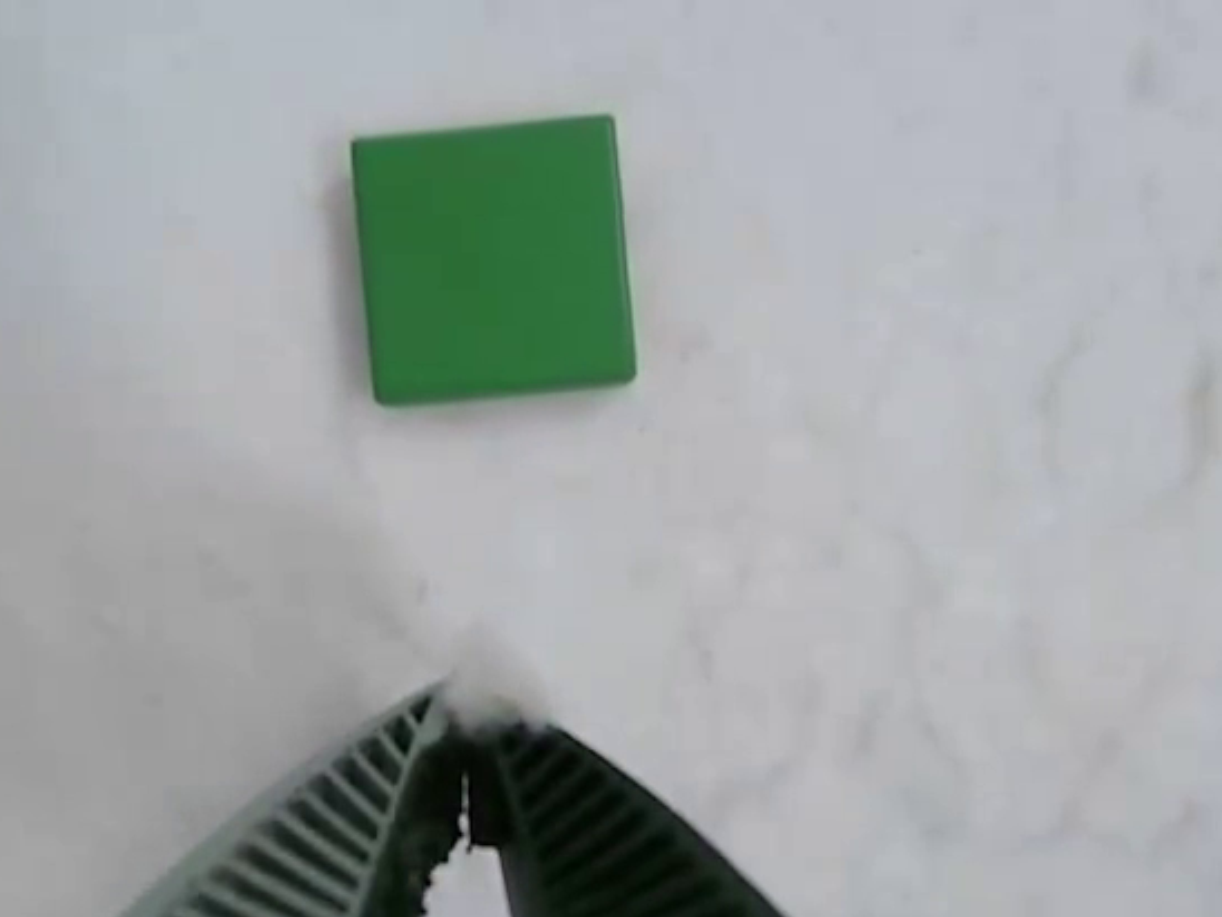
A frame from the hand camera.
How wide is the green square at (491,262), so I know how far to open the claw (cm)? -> It measures about 3.5 cm.
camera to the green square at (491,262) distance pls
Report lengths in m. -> 0.132 m.
